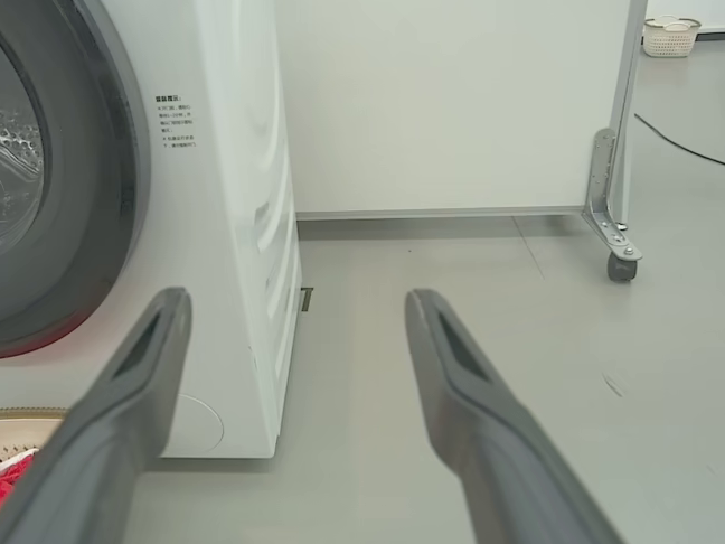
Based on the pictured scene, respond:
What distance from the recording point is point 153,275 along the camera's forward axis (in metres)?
0.527

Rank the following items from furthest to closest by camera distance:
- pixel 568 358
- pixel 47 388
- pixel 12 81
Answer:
pixel 568 358, pixel 47 388, pixel 12 81

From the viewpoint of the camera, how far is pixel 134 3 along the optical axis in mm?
412

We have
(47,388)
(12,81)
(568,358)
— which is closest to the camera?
(12,81)

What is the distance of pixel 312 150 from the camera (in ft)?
3.579

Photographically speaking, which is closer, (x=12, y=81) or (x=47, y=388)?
(x=12, y=81)

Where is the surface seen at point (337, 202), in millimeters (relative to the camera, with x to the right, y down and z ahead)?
(-55, -146, 1147)

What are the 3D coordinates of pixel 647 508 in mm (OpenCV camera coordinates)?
(309, 259, 628)

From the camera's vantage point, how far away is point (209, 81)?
45.0cm

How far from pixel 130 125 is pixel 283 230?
429 mm

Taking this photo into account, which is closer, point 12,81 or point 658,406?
point 12,81

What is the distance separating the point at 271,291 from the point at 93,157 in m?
0.305

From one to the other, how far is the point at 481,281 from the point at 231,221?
0.666m

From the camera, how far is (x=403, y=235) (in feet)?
4.161

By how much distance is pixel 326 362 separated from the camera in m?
0.871

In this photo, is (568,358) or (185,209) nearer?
(185,209)

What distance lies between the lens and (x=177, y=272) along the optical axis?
527mm

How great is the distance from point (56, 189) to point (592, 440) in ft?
2.214

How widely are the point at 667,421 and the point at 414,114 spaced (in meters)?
0.649

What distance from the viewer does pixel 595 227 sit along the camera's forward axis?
1125 mm

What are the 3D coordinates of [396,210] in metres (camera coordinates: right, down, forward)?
(0.066, -0.127, 1.163)

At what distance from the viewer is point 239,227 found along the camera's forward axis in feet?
1.737

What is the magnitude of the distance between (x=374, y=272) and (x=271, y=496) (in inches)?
22.33
